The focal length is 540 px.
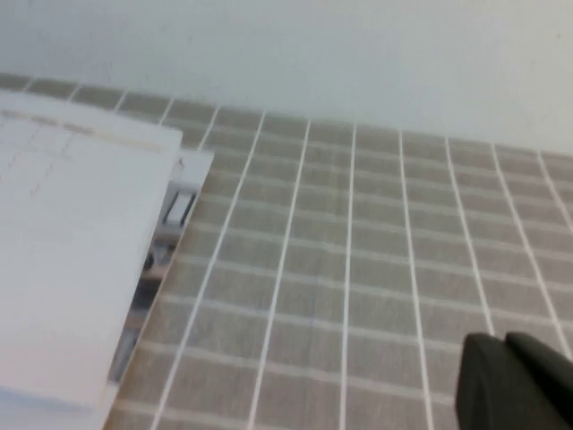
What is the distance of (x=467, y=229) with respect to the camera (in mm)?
546

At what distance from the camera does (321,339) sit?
0.417 meters

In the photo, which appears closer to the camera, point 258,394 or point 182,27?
point 258,394

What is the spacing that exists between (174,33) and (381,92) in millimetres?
245

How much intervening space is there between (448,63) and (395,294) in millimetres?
292

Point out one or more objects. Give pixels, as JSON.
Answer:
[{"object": "book", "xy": [72, 252]}]

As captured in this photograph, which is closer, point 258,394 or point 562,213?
point 258,394

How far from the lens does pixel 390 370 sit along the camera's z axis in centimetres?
40.3

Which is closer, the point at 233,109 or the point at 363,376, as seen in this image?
the point at 363,376

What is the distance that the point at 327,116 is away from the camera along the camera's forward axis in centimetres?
65.4

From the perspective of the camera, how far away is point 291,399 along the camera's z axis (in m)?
0.376

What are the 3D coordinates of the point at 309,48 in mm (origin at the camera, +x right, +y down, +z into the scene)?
(28, -199, 610)

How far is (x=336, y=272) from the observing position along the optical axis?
0.474 meters

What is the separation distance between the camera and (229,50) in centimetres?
61.9

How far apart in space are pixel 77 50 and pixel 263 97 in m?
0.221

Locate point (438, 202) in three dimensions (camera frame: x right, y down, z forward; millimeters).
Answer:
(161, -25, 570)

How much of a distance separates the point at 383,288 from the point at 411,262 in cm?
4.7

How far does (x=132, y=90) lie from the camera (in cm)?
65.8
